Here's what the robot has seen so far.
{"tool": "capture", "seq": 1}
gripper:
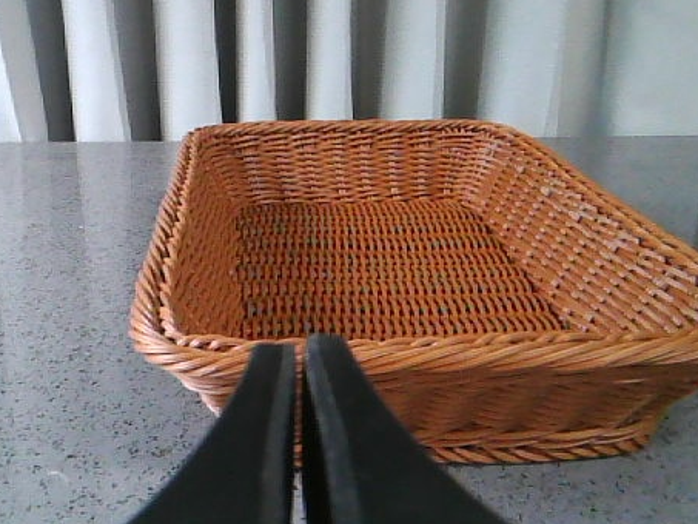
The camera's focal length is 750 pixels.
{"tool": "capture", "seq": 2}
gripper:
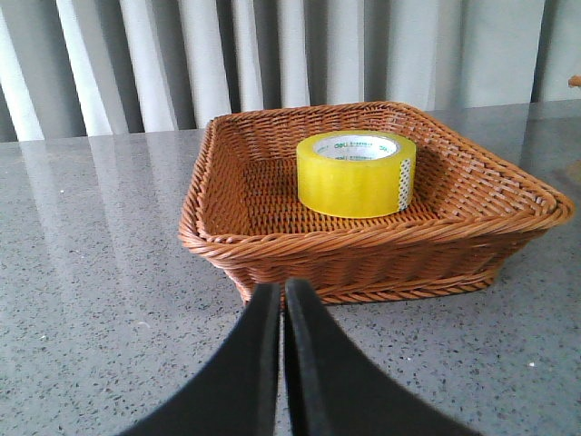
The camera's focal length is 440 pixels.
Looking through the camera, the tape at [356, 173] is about 37.9 cm away.
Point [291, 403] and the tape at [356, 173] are 29.7 cm apart.
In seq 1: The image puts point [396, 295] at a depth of 43.4 cm.
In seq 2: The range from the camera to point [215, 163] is 40.9 cm.
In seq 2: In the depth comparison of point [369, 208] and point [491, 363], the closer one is point [491, 363].
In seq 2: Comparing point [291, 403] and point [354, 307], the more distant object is point [354, 307].
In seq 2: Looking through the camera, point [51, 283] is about 35.3 cm away.
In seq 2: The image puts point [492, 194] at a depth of 33.8 cm.
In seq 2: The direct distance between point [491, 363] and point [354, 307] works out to 8.8 cm.
